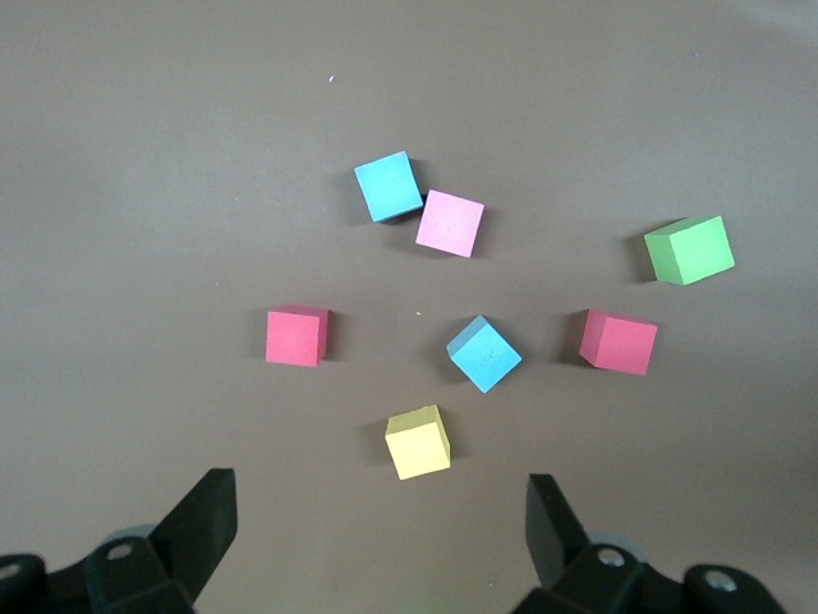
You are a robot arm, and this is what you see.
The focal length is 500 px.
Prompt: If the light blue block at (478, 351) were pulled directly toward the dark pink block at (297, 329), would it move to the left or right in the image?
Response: left

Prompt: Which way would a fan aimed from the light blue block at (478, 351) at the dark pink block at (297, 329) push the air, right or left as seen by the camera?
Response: left

